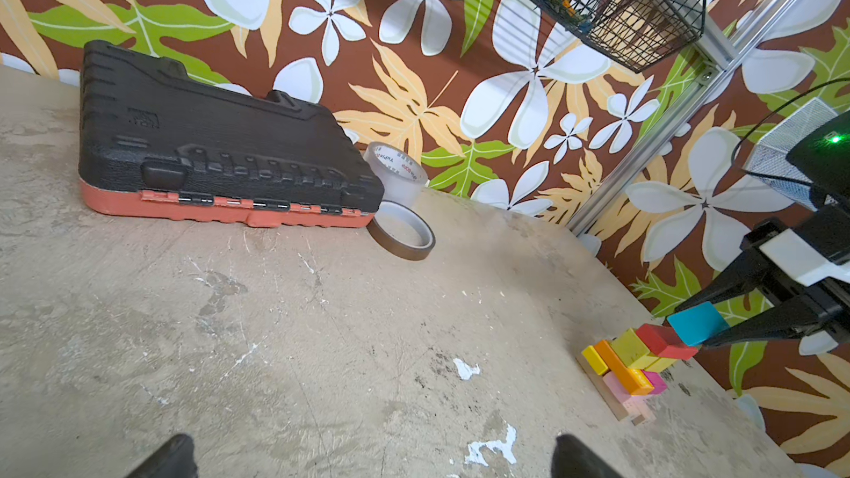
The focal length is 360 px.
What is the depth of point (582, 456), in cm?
8.3
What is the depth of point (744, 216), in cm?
63.7
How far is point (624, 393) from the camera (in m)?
0.38
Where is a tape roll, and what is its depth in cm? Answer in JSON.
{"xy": [412, 250], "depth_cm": 42.0}
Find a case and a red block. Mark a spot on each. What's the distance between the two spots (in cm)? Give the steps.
Case: pixel (190, 150), depth ≈ 28.1 cm
Red block: pixel (660, 338), depth ≈ 36.3 cm
Gap across the image ≈ 45.9 cm
Depth gap = 36.3 - 28.1 = 8.2 cm
Total distance = sqrt(gap across the image^2 + depth gap^2) = sqrt(45.9^2 + 8.2^2) = 46.6 cm
